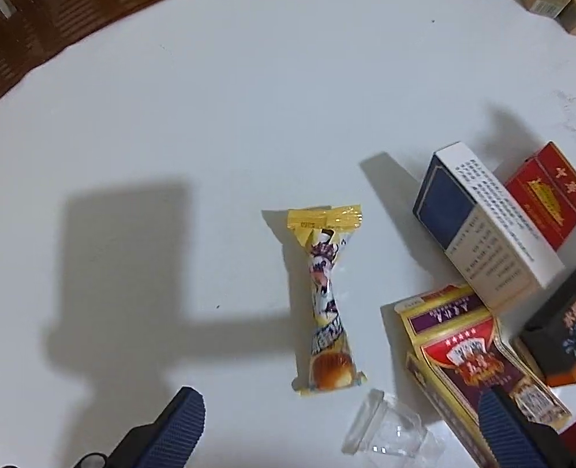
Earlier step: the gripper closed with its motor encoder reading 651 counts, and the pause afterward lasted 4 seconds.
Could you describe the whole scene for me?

A narrow packet with yellowish ends lies by itself on a pale tabletop, with shadows falling across the surface. Several small boxes in colors such as red, yellow and dark blue with white are gathered on the right, along with a small clear object near the bottom. Dark gripper fingers show at the bottom edge.

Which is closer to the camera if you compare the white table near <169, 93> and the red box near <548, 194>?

the red box

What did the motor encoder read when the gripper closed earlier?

651 counts

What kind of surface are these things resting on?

A white tabletop

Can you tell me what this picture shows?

A gripper's dark fingers reach over a white table holding a slim, colorful packet and a group of small boxes and other items.

